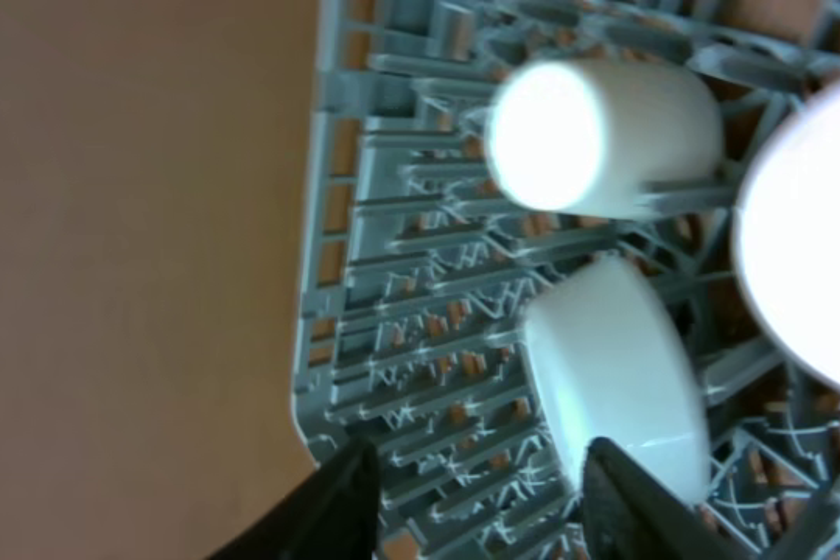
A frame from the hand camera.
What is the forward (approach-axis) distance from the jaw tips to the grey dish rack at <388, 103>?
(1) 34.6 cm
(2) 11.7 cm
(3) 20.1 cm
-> 1
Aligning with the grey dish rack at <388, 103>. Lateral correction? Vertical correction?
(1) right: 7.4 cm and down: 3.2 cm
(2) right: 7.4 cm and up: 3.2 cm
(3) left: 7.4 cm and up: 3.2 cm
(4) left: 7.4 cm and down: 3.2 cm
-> 3
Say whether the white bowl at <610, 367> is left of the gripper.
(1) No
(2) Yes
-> 1
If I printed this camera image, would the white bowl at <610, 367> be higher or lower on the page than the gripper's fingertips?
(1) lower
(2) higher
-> 2
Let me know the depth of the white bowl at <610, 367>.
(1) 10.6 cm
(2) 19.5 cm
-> 2
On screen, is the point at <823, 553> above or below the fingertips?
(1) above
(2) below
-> 2
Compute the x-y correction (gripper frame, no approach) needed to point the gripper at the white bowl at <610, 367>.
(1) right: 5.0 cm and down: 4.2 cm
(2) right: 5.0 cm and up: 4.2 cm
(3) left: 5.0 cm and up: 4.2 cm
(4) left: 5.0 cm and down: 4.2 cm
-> 1
